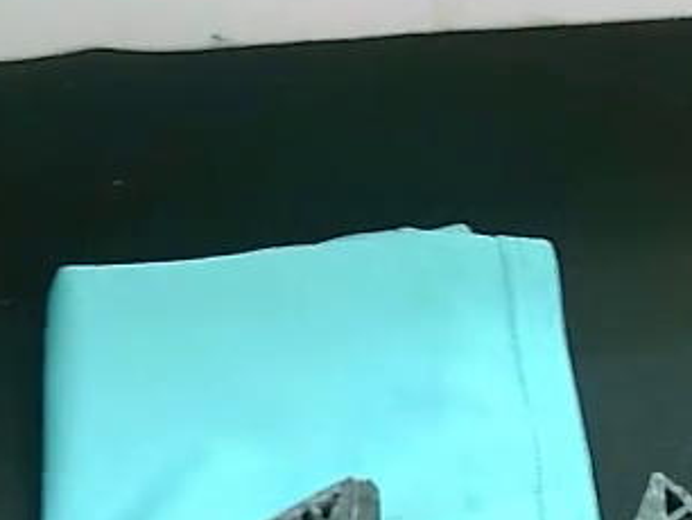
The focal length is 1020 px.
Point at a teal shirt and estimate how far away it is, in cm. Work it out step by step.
Location: (295, 410)
Opposite edges: (43, 495), (584, 433)
Size in the image = sqrt((584 - 43)^2 + (495 - 433)^2) = 545 px
Real size ≈ 17.7 cm
Depth = focal length * real size / size in the image = 1020 * 17.7 / 545 = 33.1 cm
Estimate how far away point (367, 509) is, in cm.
12.8
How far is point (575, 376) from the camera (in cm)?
37.9
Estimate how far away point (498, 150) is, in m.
0.422
